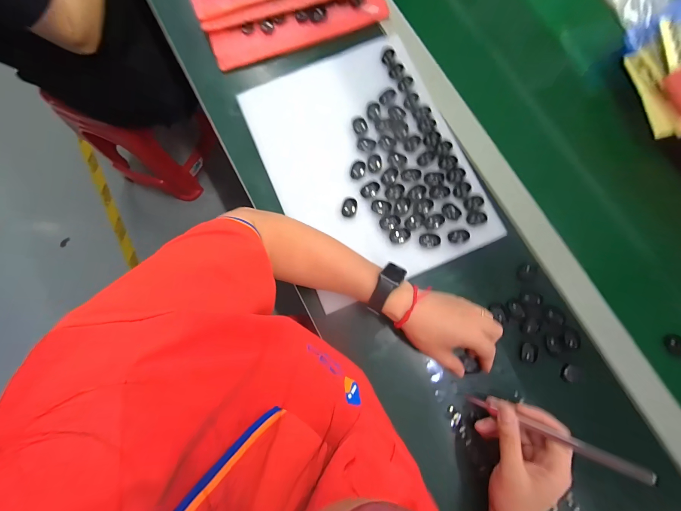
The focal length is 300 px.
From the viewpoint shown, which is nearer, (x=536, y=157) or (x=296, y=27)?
(x=296, y=27)

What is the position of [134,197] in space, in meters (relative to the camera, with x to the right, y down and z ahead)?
(-0.835, -0.236, 1.208)

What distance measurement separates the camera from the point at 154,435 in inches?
5.42

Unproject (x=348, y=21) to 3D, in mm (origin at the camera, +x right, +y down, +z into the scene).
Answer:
(13, -368, 467)

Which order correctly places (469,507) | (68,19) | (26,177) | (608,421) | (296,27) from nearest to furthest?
1. (469,507)
2. (608,421)
3. (296,27)
4. (68,19)
5. (26,177)

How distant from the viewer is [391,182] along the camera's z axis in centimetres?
40.4

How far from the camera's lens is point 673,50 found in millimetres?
408

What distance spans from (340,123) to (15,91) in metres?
1.879

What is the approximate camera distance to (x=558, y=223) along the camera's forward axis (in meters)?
0.802

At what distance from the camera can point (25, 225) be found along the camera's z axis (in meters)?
1.481

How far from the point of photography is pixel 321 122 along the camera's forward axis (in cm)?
42.3

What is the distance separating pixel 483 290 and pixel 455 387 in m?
0.127

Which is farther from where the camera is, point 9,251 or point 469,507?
point 9,251

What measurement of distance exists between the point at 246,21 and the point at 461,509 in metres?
0.703

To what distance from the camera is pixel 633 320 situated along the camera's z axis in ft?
2.347

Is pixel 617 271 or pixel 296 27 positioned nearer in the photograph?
pixel 296 27

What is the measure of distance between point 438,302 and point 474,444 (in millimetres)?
182

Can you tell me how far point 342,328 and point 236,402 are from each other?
8.80 inches

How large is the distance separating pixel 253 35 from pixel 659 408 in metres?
0.738

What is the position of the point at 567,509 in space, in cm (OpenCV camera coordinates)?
(26.2, 29.3, 34.3)

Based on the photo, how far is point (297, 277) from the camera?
0.339 meters

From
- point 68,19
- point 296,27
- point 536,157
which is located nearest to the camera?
point 296,27

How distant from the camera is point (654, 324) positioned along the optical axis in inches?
26.12
